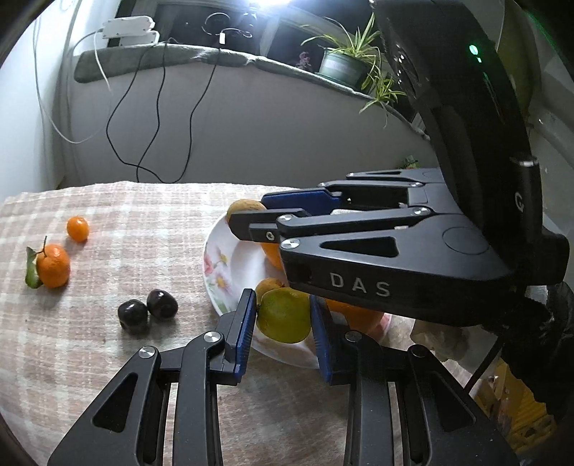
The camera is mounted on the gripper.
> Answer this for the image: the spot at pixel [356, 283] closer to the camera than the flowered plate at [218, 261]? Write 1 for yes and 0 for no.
1
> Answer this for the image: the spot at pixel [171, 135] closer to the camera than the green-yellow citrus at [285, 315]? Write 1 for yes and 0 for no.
0
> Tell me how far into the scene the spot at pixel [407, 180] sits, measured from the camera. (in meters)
0.113
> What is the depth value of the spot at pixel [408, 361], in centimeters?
6.3
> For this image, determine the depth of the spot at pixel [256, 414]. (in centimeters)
11.3
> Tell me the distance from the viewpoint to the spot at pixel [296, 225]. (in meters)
0.088
